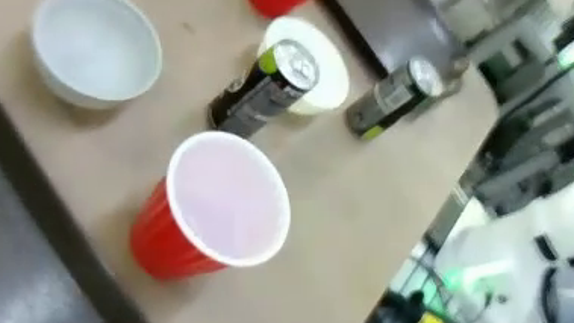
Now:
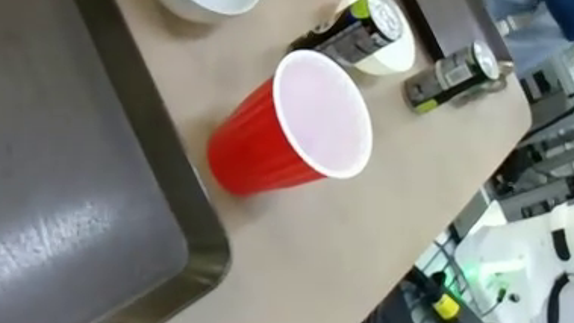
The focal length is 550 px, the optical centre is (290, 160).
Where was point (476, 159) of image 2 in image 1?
[436, 174]
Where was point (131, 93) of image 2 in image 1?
[37, 205]
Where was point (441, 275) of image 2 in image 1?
[419, 294]
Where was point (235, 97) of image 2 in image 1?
[150, 181]
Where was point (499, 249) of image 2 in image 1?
[480, 252]
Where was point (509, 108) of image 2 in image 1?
[469, 107]
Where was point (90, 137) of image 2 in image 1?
[3, 258]
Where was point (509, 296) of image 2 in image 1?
[497, 298]
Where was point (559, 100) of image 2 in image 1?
[536, 69]
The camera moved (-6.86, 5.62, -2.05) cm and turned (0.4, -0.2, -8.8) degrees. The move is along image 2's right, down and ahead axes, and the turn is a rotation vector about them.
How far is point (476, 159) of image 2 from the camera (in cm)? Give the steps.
In image 1: (436, 174)
Lens distortion: too large to triangulate
Depth by eye: about 77.8 cm
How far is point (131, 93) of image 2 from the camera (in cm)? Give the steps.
In image 1: (37, 205)
Lens distortion: too large to triangulate
Depth by eye: about 39.2 cm
